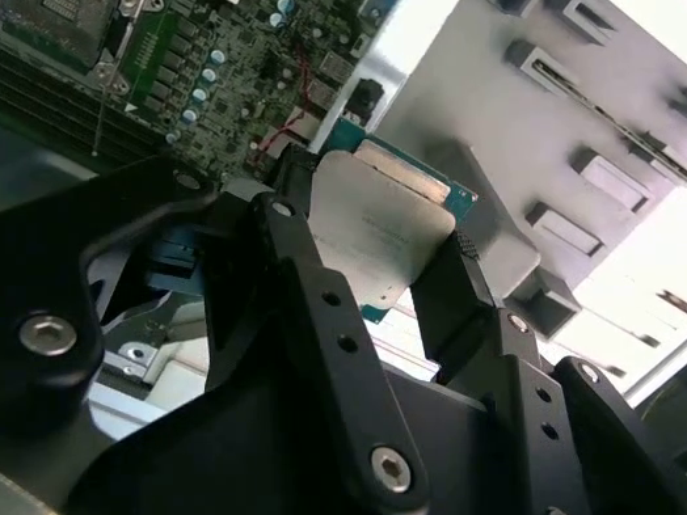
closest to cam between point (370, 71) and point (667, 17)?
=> point (370, 71)
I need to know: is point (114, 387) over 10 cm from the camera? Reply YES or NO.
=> YES
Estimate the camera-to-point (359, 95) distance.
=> 17 cm
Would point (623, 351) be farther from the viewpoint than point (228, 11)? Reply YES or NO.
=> YES
